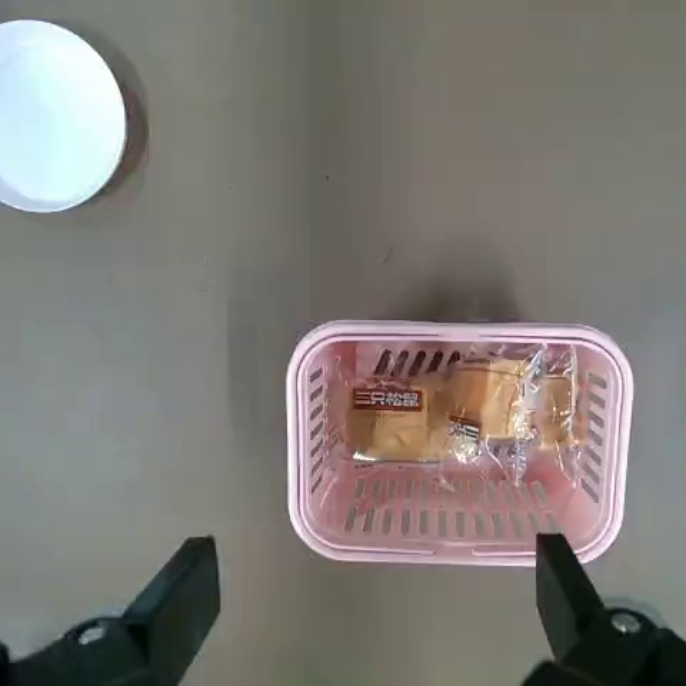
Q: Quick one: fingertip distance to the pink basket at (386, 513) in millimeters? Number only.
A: 378
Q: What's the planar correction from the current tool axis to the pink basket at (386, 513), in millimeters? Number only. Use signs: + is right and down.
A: [-17, 144]
